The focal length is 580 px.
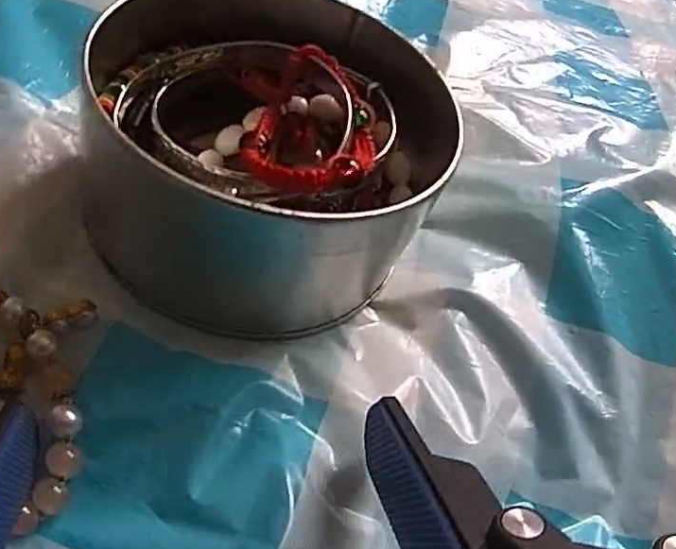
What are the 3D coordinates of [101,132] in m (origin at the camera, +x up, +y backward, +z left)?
(0.030, -0.111, 0.048)

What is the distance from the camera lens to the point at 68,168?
0.150 metres

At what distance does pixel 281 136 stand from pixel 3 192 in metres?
0.078

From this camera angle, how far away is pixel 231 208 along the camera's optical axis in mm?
108

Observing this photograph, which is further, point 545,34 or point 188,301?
point 545,34

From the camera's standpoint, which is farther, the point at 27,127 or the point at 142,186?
the point at 27,127

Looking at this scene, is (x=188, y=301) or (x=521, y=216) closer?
(x=188, y=301)

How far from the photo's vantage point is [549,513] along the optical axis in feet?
0.451

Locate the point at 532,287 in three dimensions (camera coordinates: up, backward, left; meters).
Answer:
(-0.004, -0.173, -0.061)

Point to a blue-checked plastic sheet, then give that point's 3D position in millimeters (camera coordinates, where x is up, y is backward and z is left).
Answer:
[623, 237], at (12, -185, -101)

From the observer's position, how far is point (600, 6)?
1.083ft

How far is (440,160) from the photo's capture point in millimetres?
142

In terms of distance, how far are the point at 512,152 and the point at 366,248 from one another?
3.99 inches

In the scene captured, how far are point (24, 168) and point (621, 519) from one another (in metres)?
0.198

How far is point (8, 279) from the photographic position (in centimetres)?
12.6

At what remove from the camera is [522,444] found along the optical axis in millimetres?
145

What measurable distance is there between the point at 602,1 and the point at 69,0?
0.335m

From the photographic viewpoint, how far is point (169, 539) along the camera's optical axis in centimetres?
10.3
